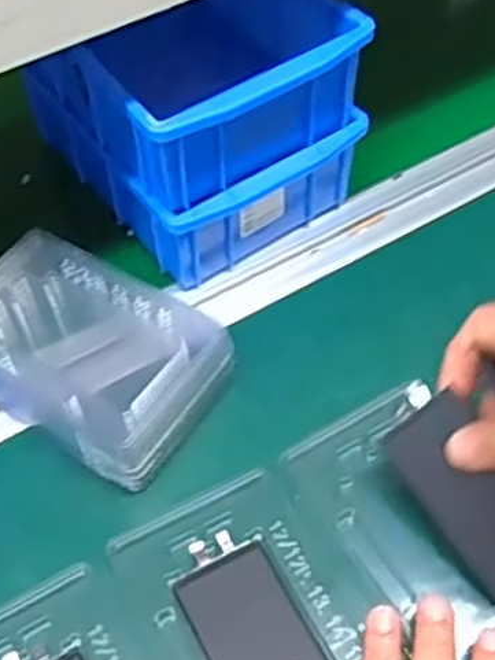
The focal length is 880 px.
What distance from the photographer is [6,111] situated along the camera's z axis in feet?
1.795

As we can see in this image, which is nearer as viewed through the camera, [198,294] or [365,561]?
[365,561]

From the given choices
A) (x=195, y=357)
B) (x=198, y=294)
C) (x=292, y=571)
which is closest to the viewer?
(x=292, y=571)

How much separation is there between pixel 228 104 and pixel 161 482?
7.18 inches

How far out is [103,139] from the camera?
0.475 metres

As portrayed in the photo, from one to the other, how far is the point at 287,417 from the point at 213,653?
0.392 ft

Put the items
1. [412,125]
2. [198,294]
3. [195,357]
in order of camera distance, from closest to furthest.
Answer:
[195,357]
[198,294]
[412,125]

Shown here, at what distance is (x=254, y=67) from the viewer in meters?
0.503

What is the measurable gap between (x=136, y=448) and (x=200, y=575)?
64 millimetres

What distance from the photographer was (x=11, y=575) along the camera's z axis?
397 mm

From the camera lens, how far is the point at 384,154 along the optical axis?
96.3 cm

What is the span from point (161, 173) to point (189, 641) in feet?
0.710

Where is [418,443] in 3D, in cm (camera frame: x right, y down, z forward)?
(7.6, 5.0, 39.4)

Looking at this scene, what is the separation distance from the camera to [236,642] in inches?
14.81

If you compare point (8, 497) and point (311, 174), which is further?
point (311, 174)

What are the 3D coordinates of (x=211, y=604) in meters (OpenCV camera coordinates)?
(-0.016, 0.119, 0.385)

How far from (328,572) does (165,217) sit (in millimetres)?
191

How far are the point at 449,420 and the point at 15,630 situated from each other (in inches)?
8.24

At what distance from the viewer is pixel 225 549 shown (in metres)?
0.399

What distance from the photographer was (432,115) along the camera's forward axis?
932 mm

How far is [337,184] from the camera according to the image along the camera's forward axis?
0.516 meters

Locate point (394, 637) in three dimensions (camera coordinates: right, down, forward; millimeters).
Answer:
(60, 125, 362)

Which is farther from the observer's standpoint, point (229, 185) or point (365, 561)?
point (229, 185)
